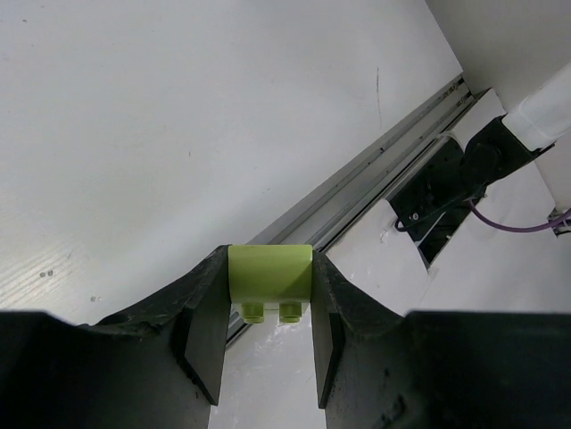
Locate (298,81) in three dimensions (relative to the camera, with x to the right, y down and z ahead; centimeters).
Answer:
(1.6, -17.2, 44.4)

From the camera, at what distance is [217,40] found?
1.300 ft

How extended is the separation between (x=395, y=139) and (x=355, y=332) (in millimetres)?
517

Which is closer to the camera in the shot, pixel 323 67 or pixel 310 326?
pixel 310 326

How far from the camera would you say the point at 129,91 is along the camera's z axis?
13.31 inches

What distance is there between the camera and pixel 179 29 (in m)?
0.376

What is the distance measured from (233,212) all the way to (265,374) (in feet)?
0.549

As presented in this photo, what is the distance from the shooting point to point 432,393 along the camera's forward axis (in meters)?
0.034

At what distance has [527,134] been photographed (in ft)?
1.234

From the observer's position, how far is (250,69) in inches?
16.18

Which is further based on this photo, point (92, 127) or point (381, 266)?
point (381, 266)

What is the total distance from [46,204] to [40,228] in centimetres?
2.1

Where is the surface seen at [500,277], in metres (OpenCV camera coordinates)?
(0.360, 0.100, 0.582)

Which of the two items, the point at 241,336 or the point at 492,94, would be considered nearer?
the point at 241,336

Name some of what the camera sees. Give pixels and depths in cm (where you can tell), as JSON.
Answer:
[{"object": "metal rail", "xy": [375, 179], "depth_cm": 49.5}, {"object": "purple cable", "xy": [517, 230]}, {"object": "yellow-green lego", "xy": [269, 278], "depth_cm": 13.1}, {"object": "white worktop", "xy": [178, 134], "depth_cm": 35.5}]

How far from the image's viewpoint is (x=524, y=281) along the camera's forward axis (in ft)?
2.018

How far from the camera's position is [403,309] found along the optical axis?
0.461m

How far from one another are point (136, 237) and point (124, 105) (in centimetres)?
12.8
